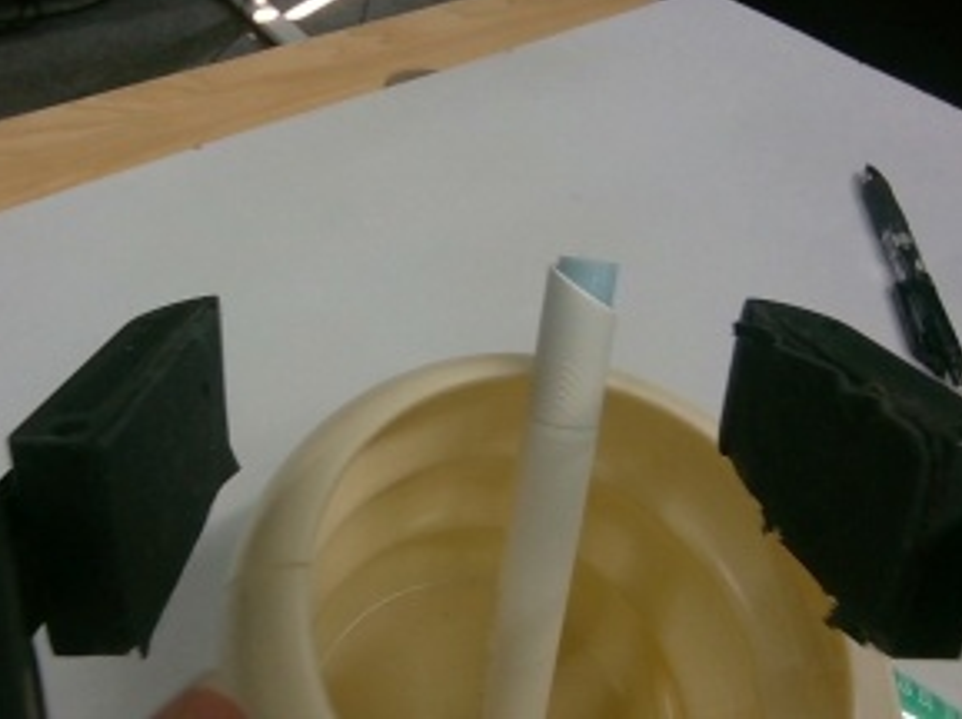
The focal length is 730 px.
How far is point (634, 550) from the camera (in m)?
0.157
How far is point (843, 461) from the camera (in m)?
0.075
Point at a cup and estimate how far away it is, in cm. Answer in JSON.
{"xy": [371, 471], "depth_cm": 13.0}
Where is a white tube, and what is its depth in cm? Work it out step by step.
Pixel: (560, 471)
Edge pixels: (521, 485), (587, 495)
Size in the image = sqrt((587 - 521)^2 + (495 - 485)^2) = 67 px
Actual size ≈ 1.1 cm
Depth = focal length * actual size / size in the image = 730 * 1.1 / 67 = 12.0 cm
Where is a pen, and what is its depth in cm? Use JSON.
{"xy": [917, 277], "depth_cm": 30.5}
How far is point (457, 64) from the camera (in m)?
0.447
